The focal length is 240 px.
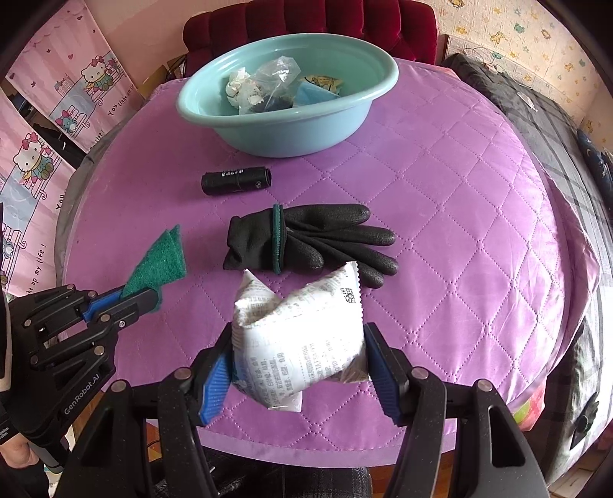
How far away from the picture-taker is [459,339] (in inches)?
6.85

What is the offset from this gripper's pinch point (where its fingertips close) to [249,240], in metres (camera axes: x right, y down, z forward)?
(-0.045, -0.057, 0.062)

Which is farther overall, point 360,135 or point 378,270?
point 360,135

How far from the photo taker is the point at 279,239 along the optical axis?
190 millimetres

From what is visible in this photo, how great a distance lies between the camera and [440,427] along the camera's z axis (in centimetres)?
4.7

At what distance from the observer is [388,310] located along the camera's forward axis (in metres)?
0.20

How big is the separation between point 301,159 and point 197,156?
0.509 feet

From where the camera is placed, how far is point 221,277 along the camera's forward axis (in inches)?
9.00

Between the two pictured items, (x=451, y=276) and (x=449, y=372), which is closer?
(x=449, y=372)

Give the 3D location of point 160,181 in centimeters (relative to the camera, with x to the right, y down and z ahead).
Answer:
(-20.7, -12.3, 28.4)

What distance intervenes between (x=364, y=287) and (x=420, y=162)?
169 mm

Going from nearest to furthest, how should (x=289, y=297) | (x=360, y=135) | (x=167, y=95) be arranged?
(x=289, y=297) → (x=360, y=135) → (x=167, y=95)

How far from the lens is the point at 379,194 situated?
9.10 inches

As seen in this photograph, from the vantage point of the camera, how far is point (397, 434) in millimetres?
160

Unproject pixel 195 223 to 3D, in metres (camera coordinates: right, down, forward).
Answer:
(-0.125, -0.050, 0.253)

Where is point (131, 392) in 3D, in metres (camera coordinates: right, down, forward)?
(-0.063, 0.047, 0.060)

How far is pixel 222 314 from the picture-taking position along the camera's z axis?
0.22 metres

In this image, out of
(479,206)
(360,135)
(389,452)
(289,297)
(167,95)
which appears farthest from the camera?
(167,95)

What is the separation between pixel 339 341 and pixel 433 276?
149 millimetres

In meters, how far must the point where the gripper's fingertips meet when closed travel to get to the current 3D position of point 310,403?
0.10

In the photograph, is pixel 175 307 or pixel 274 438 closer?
pixel 274 438

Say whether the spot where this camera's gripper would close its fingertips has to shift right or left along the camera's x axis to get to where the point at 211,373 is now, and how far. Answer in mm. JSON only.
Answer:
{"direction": "left", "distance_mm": 35}

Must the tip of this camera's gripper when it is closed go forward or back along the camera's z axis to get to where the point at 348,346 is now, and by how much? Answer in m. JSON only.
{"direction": "back", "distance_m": 0.036}

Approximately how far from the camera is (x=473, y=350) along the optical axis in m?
0.17

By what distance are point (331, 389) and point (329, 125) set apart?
9.68 inches

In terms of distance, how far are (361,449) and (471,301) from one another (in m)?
0.17

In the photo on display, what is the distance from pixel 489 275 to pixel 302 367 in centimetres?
21.4
